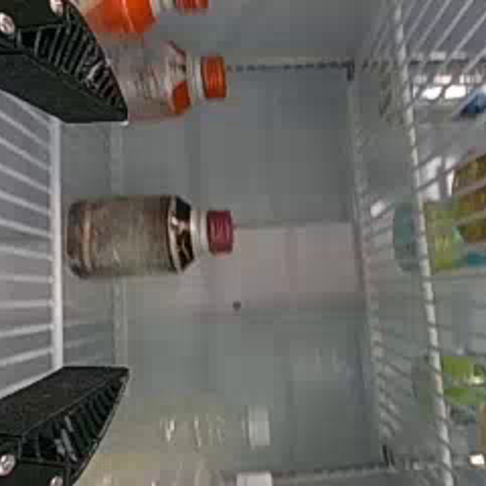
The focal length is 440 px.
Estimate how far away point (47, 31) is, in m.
0.13
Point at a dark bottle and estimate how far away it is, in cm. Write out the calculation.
Location: (132, 233)
Edges: (67, 235), (231, 235)
Span in the image = 231 - 67 = 164 px
Physical span ≈ 12.5 cm
Depth = focal length × physical span / span in the image = 440 × 12.5 / 164 = 33.5 cm
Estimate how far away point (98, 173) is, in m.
0.48
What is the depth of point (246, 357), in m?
0.51
